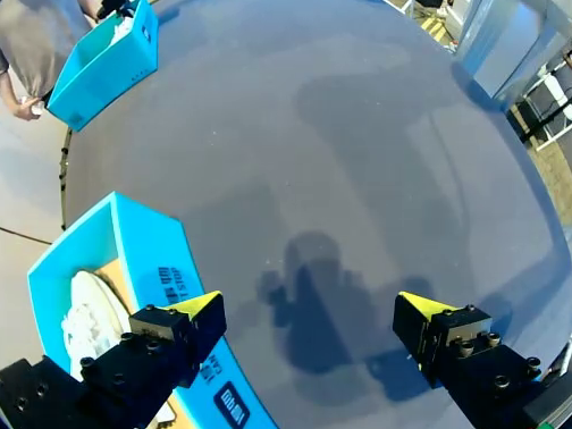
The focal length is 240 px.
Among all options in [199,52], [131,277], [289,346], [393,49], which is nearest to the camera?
[131,277]

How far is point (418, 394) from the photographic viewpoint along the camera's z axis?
0.767ft

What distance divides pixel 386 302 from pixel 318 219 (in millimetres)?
143

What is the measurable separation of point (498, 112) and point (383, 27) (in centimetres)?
32.6

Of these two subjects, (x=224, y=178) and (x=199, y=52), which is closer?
(x=224, y=178)

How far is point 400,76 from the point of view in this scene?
0.356m

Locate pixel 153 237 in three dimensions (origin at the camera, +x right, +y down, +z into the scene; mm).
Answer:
(-156, 28, 251)

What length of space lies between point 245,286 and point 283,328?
74mm

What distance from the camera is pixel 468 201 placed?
289 millimetres

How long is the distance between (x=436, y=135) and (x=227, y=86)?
1.246 ft

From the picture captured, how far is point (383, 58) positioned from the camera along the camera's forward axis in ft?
1.218

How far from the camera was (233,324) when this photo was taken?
0.972ft

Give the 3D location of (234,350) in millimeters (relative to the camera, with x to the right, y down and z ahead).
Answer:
(-75, 185, 287)

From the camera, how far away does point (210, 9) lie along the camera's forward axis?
1.655 ft

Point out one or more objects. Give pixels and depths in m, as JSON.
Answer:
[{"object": "box wall", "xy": [149, 269], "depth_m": 0.216}]

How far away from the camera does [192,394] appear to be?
0.166m

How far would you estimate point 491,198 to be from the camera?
282 mm

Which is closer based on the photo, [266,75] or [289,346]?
[289,346]
